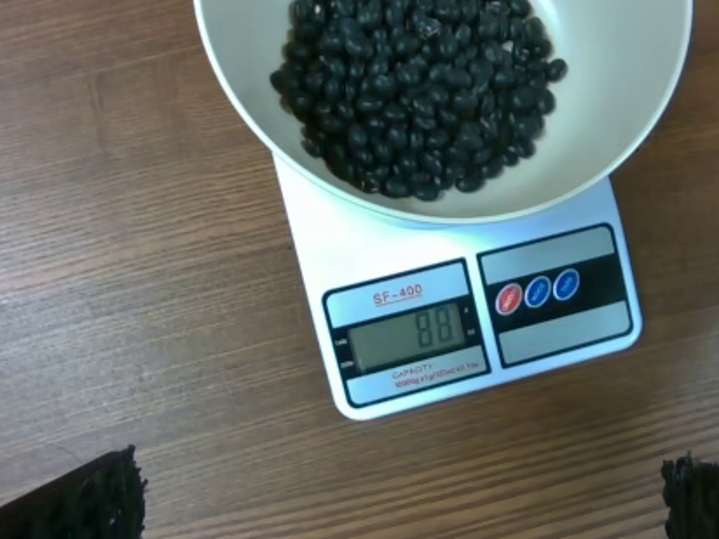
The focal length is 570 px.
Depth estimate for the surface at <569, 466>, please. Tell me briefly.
About 270 mm from the camera.
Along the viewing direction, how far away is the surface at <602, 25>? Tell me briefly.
I'd estimate 229 mm.
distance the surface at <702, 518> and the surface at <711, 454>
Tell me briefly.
Just about 231 mm.
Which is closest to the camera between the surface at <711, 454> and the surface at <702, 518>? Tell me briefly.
Pretty sure it's the surface at <702, 518>.
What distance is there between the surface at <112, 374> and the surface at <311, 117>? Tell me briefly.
Roughly 153 mm.
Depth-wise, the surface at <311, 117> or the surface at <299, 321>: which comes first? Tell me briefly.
The surface at <311, 117> is closer to the camera.
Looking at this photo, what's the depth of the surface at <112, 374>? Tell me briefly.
Roughly 278 mm from the viewpoint.
